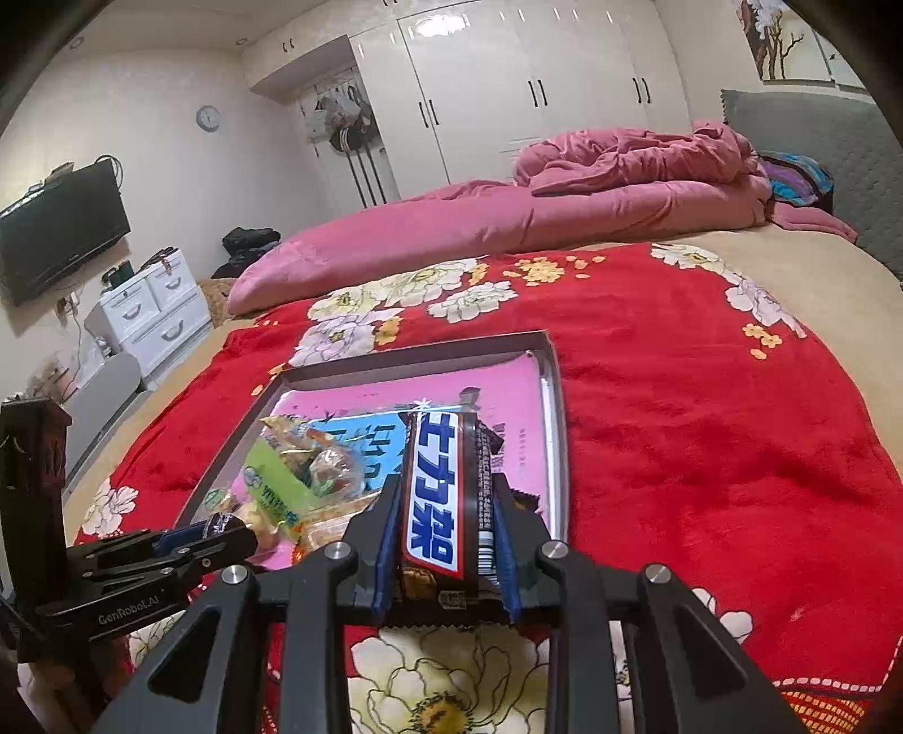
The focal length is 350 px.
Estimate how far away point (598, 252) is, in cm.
43.3
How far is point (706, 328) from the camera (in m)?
0.259
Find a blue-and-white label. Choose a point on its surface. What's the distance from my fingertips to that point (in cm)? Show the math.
Where the fingertips would meet: pixel (450, 490), depth ≈ 12.9 cm
Blue-and-white label: pixel (434, 531), depth ≈ 9.4 cm
Ahead = object depth − fingertip depth = 9.4 − 12.9 = -3.5 cm
Right of the fingertips ≈ -0.5 cm
Down from the fingertips ≈ 0.2 cm
Distance = √(ahead² + right² + down²) = √((-3.5)² + (-0.5)² + 0.2²) = 3.5 cm
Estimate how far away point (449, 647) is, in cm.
14.6
